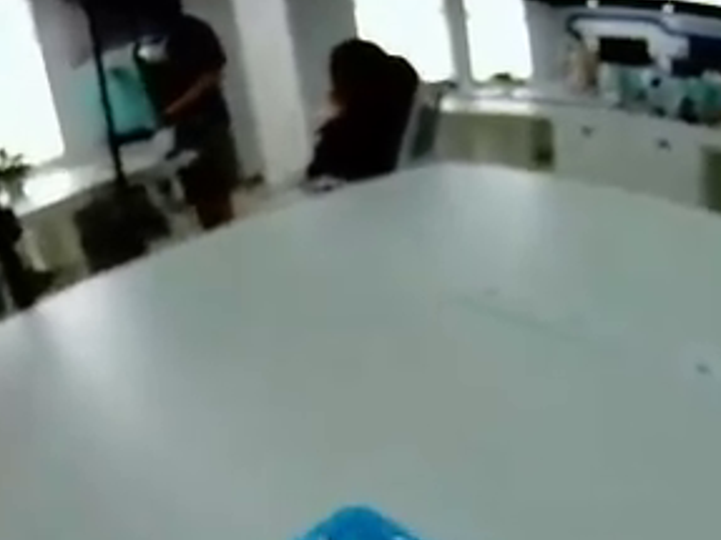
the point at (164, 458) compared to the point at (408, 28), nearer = the point at (164, 458)
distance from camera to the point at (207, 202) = 2.47 metres
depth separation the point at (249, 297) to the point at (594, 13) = 4.60 metres
